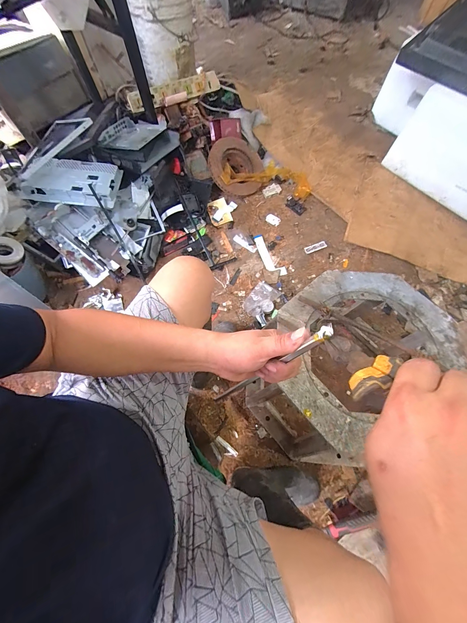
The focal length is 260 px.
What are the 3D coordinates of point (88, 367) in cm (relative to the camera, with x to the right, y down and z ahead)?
(-18.4, 7.1, 32.9)

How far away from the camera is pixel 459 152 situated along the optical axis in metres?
1.004

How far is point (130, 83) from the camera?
47.63 inches

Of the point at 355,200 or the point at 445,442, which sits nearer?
the point at 445,442

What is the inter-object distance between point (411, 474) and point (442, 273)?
1.211 m

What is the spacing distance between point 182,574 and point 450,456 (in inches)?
15.33

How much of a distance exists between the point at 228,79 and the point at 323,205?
0.746 metres

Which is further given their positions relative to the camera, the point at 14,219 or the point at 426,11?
the point at 426,11

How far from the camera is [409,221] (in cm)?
108.4

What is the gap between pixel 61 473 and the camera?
0.772 feet

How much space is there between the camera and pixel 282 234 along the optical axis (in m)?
1.110

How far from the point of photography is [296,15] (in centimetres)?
167.8

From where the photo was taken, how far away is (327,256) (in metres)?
1.072

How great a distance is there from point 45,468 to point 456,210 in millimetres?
1527

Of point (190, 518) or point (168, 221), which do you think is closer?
point (190, 518)

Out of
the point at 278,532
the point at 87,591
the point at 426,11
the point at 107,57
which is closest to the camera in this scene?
the point at 87,591

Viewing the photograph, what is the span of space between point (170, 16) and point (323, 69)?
0.919 metres

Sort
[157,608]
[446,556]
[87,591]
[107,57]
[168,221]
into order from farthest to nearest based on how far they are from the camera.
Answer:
1. [107,57]
2. [168,221]
3. [157,608]
4. [87,591]
5. [446,556]

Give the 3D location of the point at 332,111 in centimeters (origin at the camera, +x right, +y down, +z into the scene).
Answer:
(51.1, -103.2, 133.6)

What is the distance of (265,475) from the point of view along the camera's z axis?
687 millimetres

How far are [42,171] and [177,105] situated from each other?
649 millimetres

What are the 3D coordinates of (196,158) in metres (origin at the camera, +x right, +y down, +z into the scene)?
(-0.155, -0.645, 1.093)

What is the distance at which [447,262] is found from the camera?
3.478 ft
